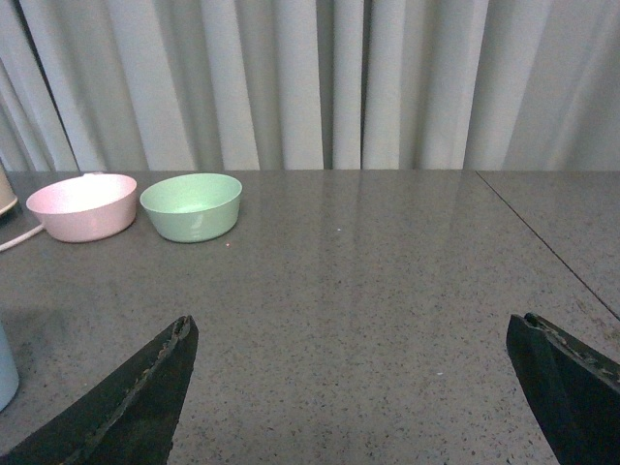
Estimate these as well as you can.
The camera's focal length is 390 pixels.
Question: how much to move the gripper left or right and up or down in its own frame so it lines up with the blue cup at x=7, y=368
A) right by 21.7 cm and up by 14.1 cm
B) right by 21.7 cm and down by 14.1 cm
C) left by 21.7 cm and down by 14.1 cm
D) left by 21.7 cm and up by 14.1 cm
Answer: C)

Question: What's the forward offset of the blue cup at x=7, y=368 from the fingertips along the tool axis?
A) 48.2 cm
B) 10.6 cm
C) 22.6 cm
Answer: B)

